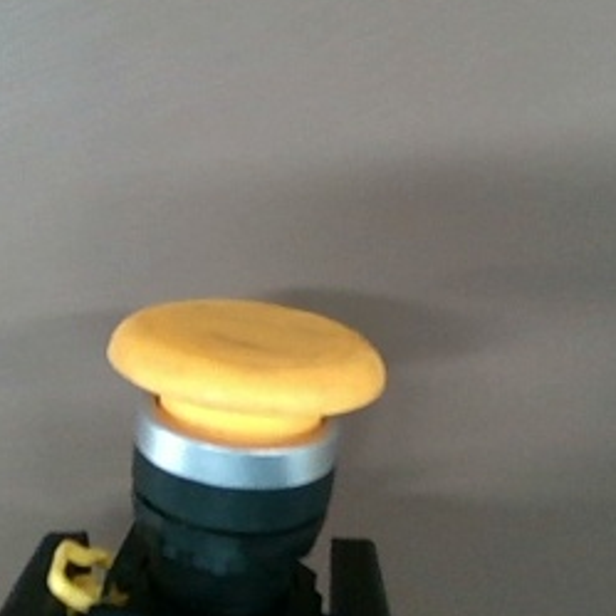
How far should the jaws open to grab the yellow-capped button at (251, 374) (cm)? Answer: Approx. 3.8 cm
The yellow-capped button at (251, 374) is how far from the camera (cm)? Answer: Approx. 12.5 cm
